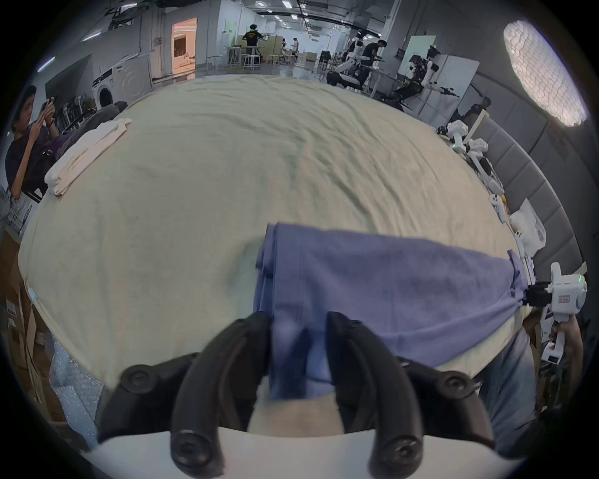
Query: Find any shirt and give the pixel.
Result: column 388, row 284
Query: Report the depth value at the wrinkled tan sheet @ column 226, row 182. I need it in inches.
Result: approximately 7.5 in
